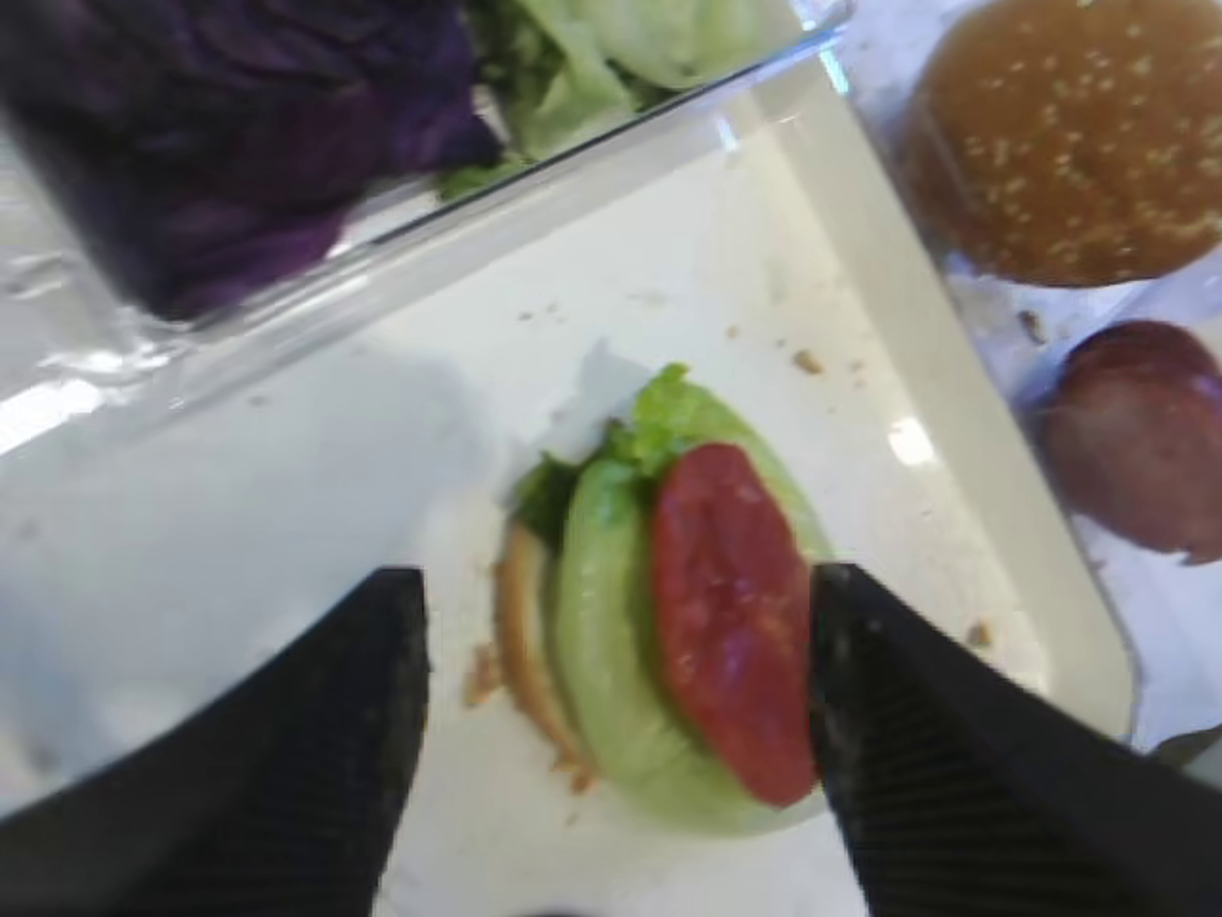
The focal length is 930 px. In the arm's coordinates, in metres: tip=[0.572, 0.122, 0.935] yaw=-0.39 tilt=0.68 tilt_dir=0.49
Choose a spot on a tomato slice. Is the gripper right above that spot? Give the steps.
Tomato slice: at (732, 577)
Going straight down, the gripper lands at: (408, 591)
Gap right in the picture ≈ 0.061 m
Gap up in the picture ≈ 0.002 m
Picture right, in the arm's axes = (cos(yaw), sin(yaw)) = (cos(-0.39), sin(-0.39)) = (0.925, -0.380)
Picture up, in the arm's axes = (-sin(yaw), cos(yaw)) = (0.380, 0.925)
Move = gap right × picture right + gap up × picture up = 0.061 × (0.925, -0.380) + 0.002 × (0.380, 0.925) = (0.057, -0.021) m
New position = tip + move = (0.572, 0.122) + (0.057, -0.021) = (0.629, 0.101) m
Length of the move = √(0.057² + (-0.021)²) = 0.061 m
Lined up (within 0.02 m)? 0.061 ≥ 0.02, so no
